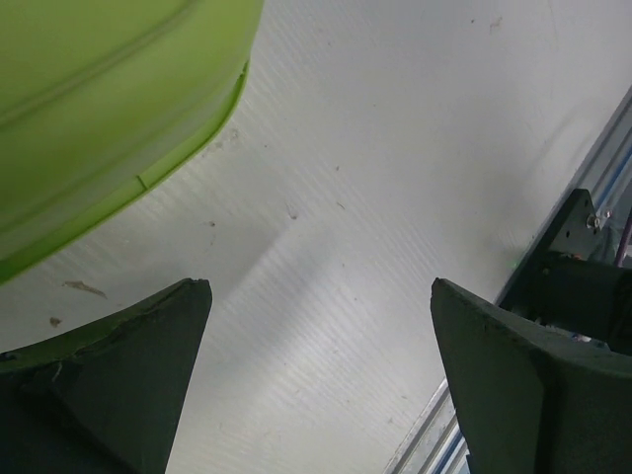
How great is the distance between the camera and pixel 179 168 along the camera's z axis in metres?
0.166

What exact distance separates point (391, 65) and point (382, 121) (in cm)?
3.2

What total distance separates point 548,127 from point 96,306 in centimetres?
34.8

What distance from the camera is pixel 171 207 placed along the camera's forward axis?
16.7cm

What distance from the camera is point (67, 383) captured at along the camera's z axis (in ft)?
0.232

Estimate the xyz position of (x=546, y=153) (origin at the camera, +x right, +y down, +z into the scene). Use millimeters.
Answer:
(194, -74, 323)

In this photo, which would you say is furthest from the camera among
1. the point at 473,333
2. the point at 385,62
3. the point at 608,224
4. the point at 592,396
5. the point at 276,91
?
the point at 608,224

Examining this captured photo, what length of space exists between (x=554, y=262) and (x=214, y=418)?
301 millimetres

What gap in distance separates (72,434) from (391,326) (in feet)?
0.673

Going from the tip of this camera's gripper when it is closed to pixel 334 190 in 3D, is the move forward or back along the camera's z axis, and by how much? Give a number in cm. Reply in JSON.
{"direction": "forward", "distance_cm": 6.2}

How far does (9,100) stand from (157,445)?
93mm

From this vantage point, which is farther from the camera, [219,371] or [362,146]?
[362,146]

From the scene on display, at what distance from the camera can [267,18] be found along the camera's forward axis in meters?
0.177

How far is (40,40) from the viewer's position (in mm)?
73

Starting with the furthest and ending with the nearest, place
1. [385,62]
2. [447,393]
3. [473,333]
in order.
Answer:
1. [447,393]
2. [385,62]
3. [473,333]

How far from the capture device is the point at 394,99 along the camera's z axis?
8.84 inches

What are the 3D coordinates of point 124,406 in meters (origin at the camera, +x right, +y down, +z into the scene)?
(-0.045, 0.039, 0.091)

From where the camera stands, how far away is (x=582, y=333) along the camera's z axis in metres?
0.304

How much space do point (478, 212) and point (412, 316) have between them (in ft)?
0.305

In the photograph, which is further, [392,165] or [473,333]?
[392,165]

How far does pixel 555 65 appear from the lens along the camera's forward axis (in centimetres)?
31.0

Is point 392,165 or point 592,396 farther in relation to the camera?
point 392,165

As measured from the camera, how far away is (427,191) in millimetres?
251

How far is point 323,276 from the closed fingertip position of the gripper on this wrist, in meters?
0.068

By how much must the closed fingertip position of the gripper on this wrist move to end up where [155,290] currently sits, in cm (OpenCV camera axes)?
(-7.1, 0.4, 2.0)

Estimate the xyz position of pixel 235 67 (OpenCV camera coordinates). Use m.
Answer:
(-0.021, -0.044, 0.098)

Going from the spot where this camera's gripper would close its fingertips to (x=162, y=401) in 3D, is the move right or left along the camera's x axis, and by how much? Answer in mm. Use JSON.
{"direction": "left", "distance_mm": 45}
